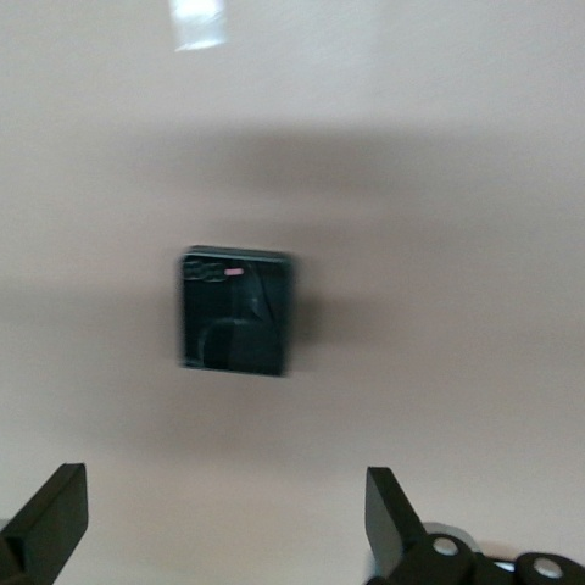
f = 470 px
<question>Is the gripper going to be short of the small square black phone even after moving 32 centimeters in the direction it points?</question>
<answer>No</answer>
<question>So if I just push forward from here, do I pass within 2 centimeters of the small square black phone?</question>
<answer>No</answer>
